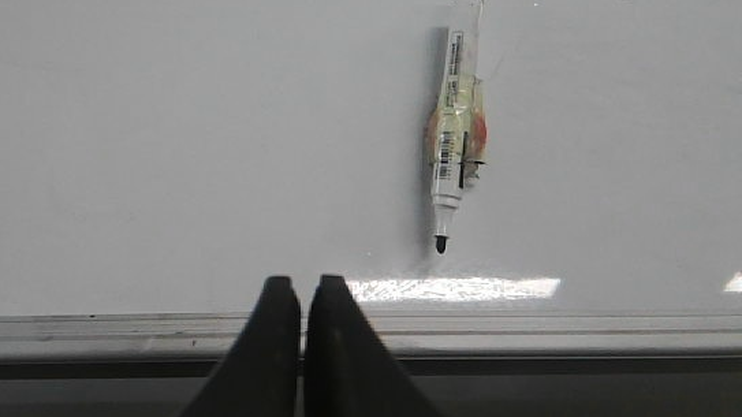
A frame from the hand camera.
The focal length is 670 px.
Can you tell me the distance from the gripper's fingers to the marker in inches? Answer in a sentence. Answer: The fingertips are 8.7 inches from the marker.
